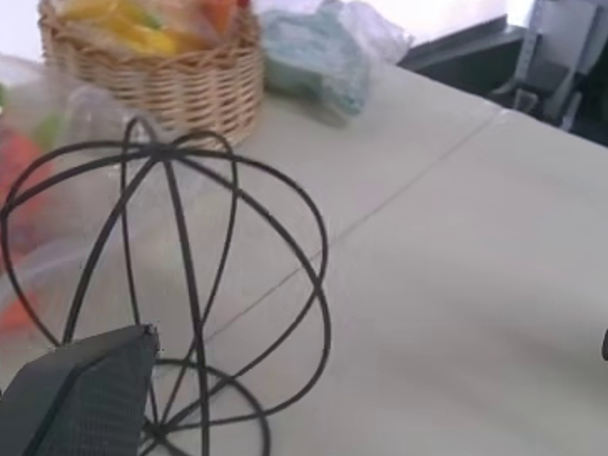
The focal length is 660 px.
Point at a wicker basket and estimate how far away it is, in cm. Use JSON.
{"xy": [201, 87], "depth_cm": 57.4}
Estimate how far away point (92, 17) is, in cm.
54.8
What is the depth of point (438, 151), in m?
0.683
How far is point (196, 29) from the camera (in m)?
0.576
